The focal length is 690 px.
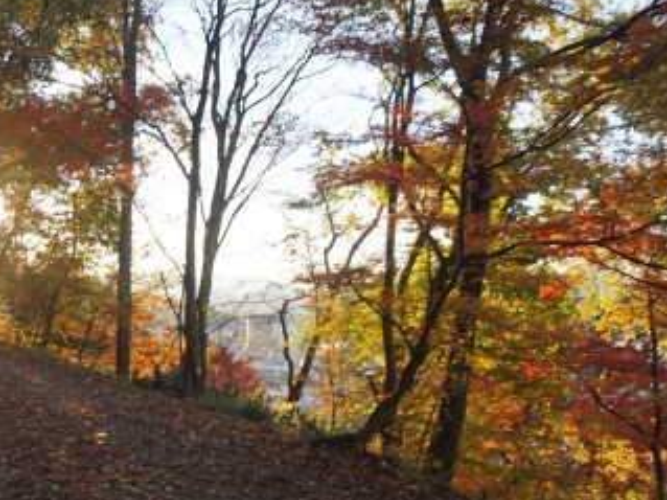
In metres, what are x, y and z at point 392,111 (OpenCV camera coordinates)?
(1.00, -2.41, 12.57)

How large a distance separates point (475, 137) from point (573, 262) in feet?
13.7

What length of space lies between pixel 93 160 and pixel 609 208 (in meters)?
13.1

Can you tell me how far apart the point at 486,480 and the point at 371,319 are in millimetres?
5017

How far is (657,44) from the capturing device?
24.8ft

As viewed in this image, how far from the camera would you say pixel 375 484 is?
8612mm

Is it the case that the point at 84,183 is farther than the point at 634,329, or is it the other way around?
the point at 84,183

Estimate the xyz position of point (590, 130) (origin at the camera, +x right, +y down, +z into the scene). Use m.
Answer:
(3.01, -1.38, 8.53)

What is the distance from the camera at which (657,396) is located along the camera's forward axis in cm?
1013

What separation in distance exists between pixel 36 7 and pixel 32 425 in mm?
13629

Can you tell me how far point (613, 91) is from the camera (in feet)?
25.7

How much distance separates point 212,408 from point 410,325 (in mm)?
5514

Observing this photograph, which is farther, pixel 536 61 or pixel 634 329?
pixel 634 329

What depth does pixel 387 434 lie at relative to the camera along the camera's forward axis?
11868 mm

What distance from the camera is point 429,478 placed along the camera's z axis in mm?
9921

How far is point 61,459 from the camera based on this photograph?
8.15m

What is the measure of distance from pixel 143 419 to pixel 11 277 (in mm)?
16334

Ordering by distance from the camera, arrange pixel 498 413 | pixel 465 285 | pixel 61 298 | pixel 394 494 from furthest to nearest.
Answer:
1. pixel 61 298
2. pixel 498 413
3. pixel 465 285
4. pixel 394 494

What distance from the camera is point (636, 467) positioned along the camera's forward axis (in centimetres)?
1698

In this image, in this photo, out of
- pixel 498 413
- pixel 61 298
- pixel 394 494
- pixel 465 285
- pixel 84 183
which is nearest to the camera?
pixel 394 494

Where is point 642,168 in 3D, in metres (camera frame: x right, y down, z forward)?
(3.86, -1.00, 9.10)

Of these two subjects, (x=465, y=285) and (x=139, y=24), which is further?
(x=139, y=24)

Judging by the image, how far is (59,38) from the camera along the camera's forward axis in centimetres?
1867
